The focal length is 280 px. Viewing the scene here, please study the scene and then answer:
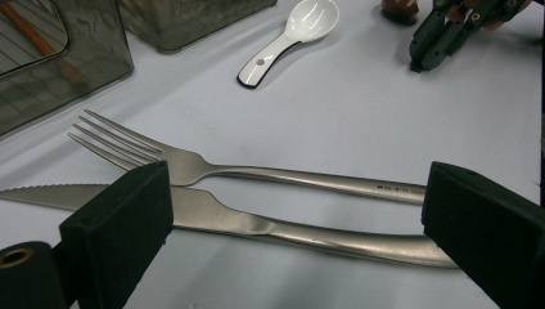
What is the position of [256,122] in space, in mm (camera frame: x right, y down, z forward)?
(-10, -20, 180)

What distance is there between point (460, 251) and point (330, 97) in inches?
5.82

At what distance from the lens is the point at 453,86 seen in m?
0.241

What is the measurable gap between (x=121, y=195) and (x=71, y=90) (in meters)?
0.133

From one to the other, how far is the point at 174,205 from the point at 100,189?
37mm

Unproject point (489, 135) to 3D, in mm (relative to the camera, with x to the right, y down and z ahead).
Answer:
(162, -14, 207)

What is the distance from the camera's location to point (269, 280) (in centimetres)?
12.2

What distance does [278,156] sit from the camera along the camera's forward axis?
16.6 centimetres

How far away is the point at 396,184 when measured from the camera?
0.162 metres

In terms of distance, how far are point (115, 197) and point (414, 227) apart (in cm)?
14.3

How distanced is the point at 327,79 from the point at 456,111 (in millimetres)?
106

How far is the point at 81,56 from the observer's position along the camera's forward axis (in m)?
0.156

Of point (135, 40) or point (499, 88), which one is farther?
point (499, 88)

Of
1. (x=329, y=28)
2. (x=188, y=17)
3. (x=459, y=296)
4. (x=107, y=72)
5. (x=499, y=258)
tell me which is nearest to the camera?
(x=499, y=258)

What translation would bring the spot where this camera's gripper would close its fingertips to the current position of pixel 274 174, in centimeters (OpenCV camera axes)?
(-0.9, 0.4, 4.0)

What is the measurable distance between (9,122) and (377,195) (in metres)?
0.199

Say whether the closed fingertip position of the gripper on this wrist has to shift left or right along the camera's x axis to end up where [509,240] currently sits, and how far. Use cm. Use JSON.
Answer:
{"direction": "right", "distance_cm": 4.5}

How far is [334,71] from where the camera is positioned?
22.9 cm

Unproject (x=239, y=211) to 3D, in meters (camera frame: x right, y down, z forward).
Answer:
(-0.016, 0.028, 0.137)

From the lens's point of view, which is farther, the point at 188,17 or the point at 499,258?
the point at 188,17

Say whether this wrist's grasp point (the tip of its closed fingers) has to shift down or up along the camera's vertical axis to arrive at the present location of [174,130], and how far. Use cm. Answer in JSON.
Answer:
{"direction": "up", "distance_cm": 2.2}

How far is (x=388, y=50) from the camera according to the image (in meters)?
0.264

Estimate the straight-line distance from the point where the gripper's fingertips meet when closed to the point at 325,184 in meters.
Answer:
0.046

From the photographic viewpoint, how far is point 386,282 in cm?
12.8

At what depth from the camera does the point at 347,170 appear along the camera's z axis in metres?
0.167

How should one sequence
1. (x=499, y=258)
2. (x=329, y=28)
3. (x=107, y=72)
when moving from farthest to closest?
(x=329, y=28) > (x=107, y=72) > (x=499, y=258)
